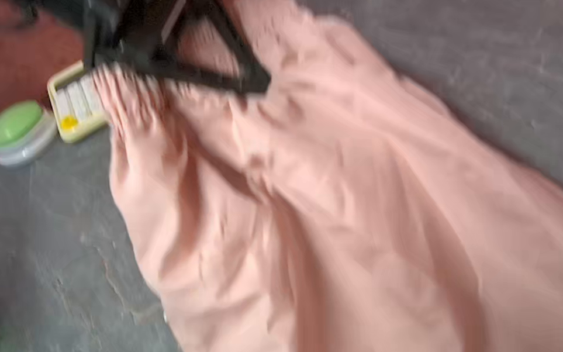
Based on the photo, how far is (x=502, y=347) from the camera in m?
0.241

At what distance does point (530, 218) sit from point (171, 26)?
0.829 ft

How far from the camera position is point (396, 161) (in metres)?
0.282

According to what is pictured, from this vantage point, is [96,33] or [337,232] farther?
[337,232]

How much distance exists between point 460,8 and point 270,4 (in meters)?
0.305

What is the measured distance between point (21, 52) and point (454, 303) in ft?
1.830

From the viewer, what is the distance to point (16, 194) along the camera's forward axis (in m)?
0.467

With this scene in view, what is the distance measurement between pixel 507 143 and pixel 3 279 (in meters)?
0.496

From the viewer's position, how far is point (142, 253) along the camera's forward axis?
217 millimetres

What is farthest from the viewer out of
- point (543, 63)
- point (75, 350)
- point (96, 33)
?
point (543, 63)

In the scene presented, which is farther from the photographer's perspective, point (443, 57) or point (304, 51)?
point (443, 57)

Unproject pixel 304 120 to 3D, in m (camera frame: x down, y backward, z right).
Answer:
(-0.037, -0.276, 0.016)

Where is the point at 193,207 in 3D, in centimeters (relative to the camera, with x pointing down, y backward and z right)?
(1.6, -21.9, -4.9)

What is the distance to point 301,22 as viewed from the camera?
10.06 inches

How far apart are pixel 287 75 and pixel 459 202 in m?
0.144

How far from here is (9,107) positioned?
530 millimetres

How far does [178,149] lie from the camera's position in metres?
0.224

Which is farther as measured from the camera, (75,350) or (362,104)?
(75,350)

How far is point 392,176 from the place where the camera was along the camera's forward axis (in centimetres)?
27.4

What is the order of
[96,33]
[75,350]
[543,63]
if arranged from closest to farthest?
[96,33]
[75,350]
[543,63]

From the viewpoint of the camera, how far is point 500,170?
27.4cm

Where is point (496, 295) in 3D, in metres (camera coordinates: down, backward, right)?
(0.071, -0.260, 0.137)

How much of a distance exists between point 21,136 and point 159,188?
369 millimetres
